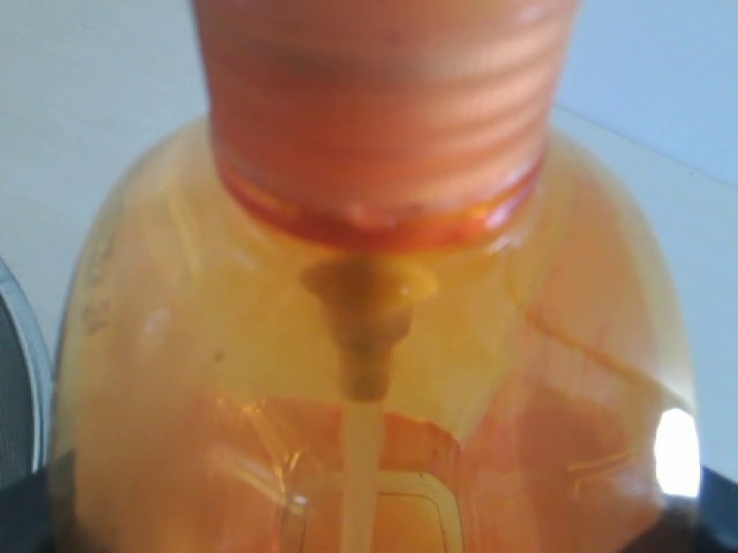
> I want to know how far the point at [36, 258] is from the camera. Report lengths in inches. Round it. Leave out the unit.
11
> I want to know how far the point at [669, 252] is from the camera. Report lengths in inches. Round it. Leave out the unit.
19
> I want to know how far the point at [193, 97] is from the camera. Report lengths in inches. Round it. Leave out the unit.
15
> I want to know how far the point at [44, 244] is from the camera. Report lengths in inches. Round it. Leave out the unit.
11
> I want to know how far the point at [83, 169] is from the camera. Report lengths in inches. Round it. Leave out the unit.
12
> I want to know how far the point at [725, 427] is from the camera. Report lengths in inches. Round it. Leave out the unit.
15
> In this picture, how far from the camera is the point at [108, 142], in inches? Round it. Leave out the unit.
13
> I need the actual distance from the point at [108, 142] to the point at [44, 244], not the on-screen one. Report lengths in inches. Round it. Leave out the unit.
3
